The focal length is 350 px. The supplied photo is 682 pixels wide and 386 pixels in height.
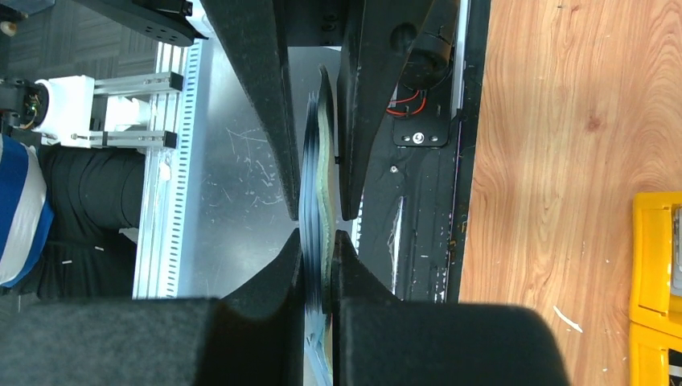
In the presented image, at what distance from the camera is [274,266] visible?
0.323ft

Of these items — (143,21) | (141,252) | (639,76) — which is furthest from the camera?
(141,252)

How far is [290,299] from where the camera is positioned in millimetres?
76

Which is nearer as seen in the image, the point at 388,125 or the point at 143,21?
the point at 143,21

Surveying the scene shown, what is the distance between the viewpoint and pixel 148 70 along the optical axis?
1987 mm

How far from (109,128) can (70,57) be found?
2.323m

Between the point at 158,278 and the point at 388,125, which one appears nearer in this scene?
the point at 388,125

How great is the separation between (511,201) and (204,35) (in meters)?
0.385

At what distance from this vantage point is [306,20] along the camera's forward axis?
5.08 inches

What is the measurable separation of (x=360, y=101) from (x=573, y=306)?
377 mm

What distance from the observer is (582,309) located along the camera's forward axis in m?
0.356

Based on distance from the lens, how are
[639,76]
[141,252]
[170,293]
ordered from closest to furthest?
[639,76]
[170,293]
[141,252]

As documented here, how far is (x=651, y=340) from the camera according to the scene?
298 mm

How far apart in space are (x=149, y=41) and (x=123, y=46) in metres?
0.244

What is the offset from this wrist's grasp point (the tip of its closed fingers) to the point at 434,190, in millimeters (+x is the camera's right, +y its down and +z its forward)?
(127, -20, 283)

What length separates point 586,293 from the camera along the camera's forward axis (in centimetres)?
35.6

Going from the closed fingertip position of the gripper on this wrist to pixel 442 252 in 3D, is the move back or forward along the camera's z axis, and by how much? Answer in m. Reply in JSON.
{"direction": "forward", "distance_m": 0.274}

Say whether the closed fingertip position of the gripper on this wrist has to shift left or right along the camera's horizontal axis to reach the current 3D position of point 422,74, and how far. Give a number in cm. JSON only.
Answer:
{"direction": "right", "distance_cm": 9.1}

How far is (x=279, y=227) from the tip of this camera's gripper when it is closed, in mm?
390

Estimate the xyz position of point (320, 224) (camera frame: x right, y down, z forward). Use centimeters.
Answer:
(-0.5, 1.1, 10.8)

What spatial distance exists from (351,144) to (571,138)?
353 mm

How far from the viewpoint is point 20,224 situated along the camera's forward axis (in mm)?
740

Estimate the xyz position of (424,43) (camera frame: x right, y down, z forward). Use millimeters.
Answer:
(77, -131, 306)

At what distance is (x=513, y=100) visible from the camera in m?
0.398

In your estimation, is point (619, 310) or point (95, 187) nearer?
point (619, 310)

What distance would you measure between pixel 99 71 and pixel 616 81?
2.714 meters

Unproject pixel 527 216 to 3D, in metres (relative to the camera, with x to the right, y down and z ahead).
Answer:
(0.212, 0.029, 0.385)
